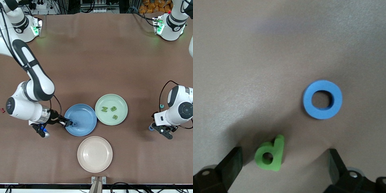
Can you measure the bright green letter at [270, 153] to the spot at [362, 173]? 87 mm
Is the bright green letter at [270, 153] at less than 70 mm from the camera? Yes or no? no
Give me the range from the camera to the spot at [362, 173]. 139 mm
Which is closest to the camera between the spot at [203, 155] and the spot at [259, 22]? the spot at [259, 22]
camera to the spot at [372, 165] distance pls 142 mm
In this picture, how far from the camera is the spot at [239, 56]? 132 mm
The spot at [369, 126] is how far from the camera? 136 mm
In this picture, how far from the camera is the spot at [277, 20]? 126 mm
